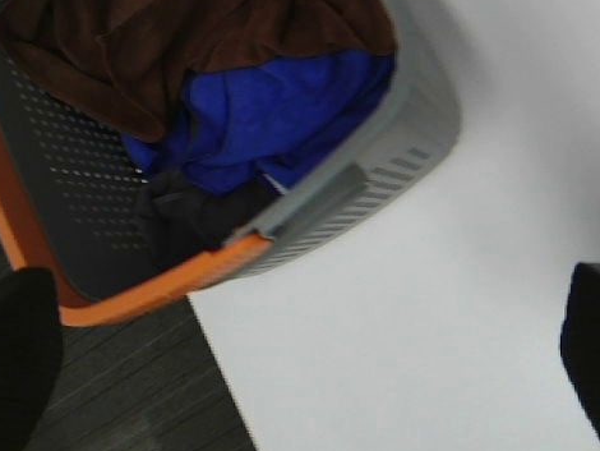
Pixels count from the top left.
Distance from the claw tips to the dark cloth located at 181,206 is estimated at 35 centimeters.
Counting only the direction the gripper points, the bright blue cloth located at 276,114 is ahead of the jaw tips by 31 centimeters.
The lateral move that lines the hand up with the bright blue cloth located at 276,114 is 2 centimeters to the left.
